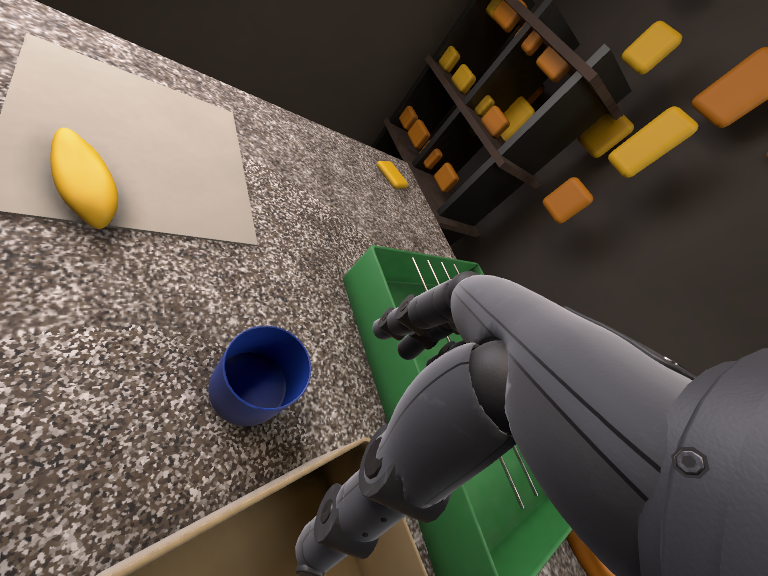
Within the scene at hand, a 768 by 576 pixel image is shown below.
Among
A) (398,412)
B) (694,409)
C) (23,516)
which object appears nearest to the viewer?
(694,409)

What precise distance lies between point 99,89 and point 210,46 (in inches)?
42.67

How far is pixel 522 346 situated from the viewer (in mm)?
76

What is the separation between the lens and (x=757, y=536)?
0.107 ft

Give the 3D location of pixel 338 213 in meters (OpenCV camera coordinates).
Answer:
(-0.129, -0.212, 0.890)

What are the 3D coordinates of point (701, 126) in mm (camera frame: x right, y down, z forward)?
(1253, -637, 1237)

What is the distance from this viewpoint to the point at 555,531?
1.877ft

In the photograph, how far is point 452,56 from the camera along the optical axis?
5.424 ft

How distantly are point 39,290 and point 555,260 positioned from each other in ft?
5.944

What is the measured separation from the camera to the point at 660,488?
4.6cm

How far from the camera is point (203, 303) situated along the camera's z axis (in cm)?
52.9

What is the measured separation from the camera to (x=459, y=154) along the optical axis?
1.824 meters

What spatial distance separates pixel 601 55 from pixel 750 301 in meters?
1.028

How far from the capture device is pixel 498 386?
0.255ft

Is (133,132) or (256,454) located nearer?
(256,454)

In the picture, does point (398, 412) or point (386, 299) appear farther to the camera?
point (386, 299)

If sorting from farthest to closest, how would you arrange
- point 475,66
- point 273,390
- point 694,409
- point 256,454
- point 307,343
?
point 475,66 → point 307,343 → point 273,390 → point 256,454 → point 694,409

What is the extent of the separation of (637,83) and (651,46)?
289mm

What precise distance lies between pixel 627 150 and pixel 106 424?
163.7 centimetres

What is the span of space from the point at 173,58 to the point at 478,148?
1578 mm

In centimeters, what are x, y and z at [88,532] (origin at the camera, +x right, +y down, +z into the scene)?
(-31.1, 25.7, 32.9)

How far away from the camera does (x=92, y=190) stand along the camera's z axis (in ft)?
1.550

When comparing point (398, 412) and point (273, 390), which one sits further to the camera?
point (273, 390)
